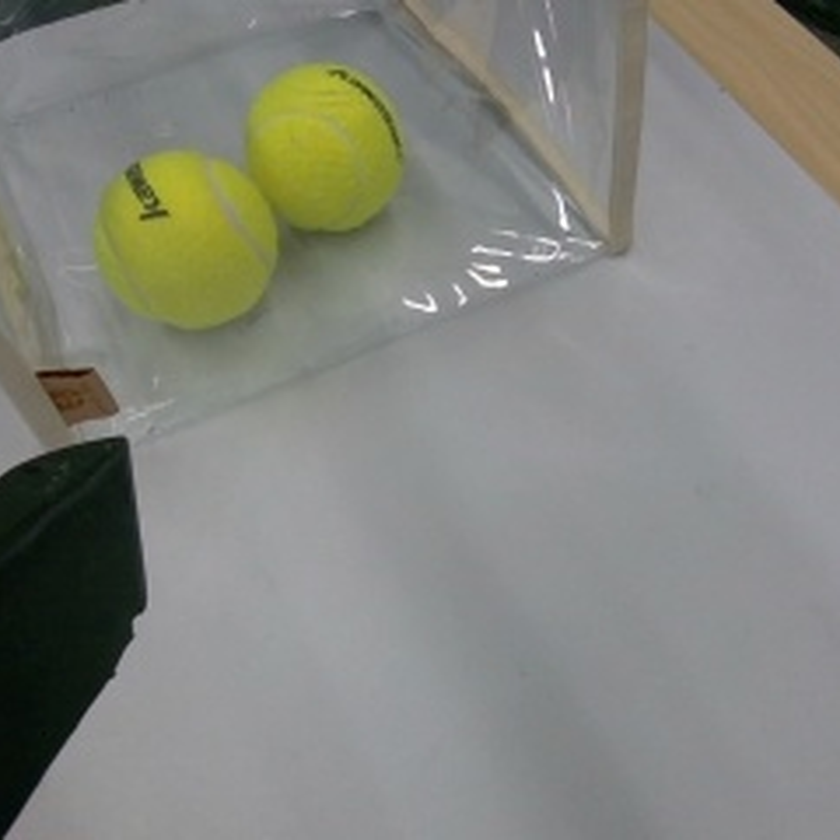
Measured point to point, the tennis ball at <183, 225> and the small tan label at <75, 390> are 7 cm apart.
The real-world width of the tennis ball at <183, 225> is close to 7 cm.
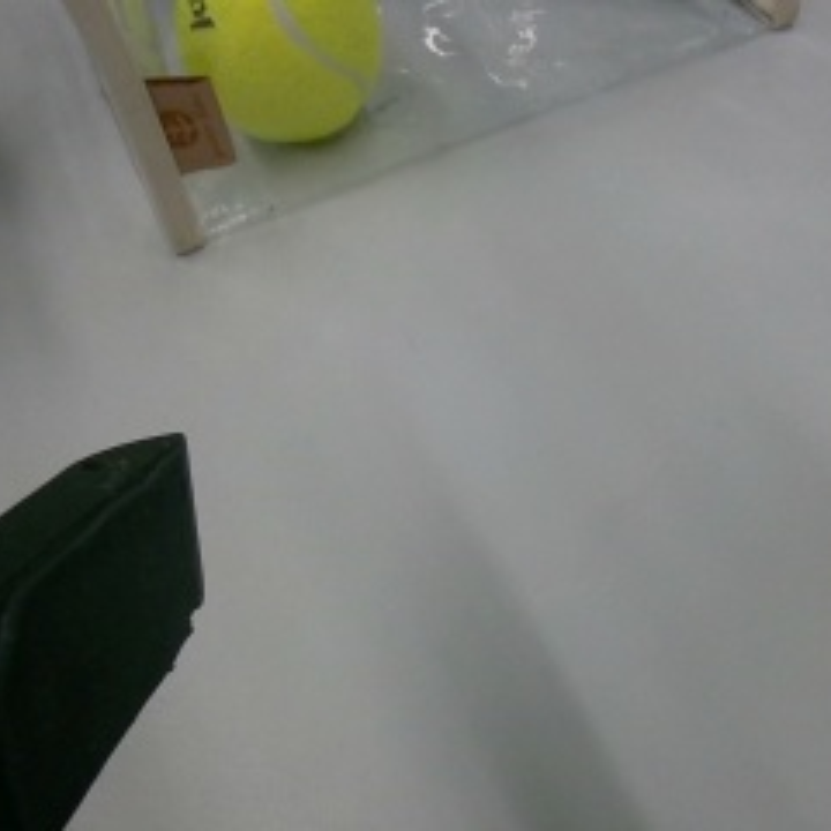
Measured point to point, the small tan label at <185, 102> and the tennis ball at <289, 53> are 4 cm apart.
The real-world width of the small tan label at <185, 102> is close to 2 cm.
